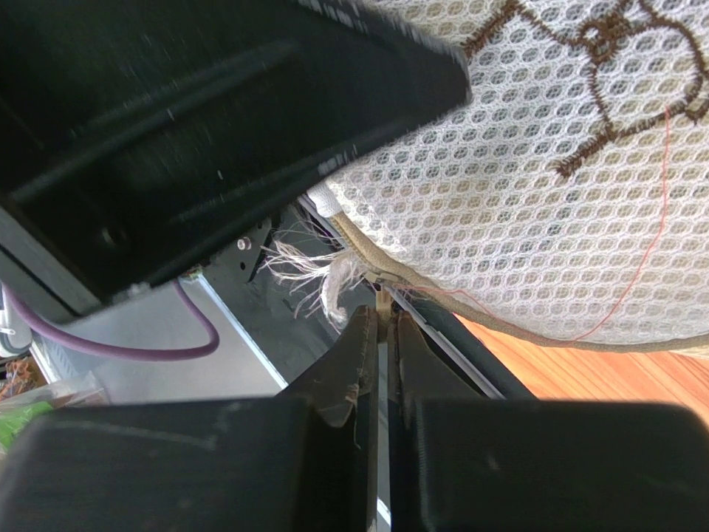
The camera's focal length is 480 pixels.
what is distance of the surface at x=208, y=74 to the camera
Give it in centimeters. It's 7.9 cm away.
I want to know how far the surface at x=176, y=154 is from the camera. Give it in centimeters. Estimated at 8.5 cm.
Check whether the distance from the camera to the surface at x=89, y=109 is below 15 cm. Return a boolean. True
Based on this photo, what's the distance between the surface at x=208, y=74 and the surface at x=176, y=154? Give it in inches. Close to 0.6 in.
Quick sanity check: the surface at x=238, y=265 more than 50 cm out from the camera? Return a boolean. False
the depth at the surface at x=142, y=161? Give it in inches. 3.3 in.
